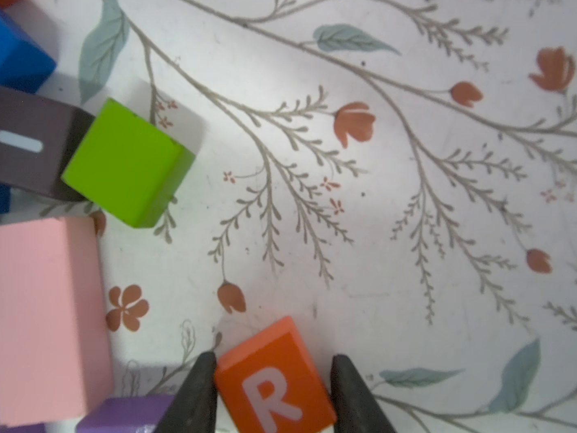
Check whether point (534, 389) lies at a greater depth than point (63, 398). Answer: Yes.
